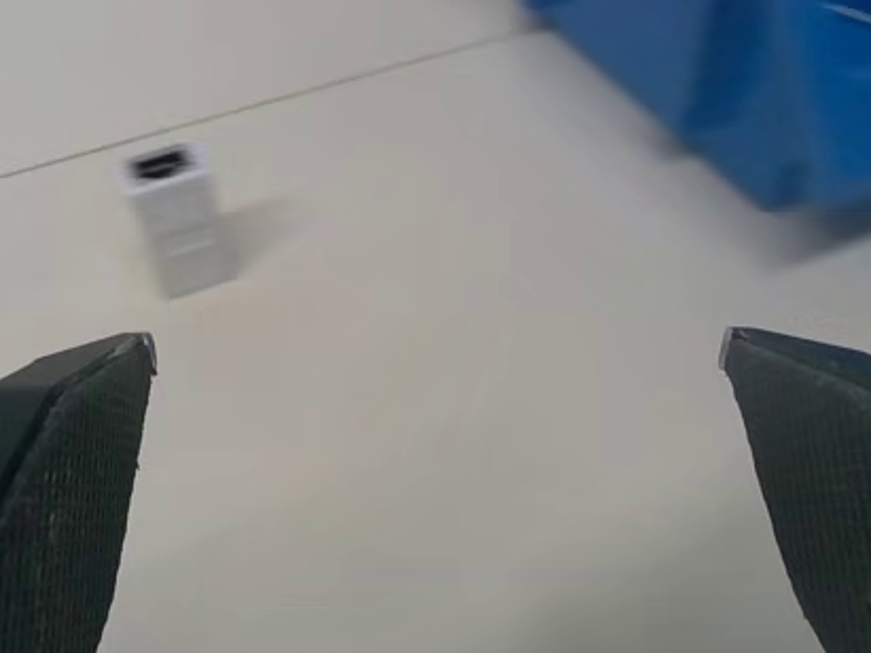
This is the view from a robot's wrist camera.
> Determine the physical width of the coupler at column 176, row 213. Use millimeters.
20 mm.
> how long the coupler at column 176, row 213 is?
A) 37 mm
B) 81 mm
A
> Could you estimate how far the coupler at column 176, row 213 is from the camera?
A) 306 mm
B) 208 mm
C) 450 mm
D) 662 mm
B
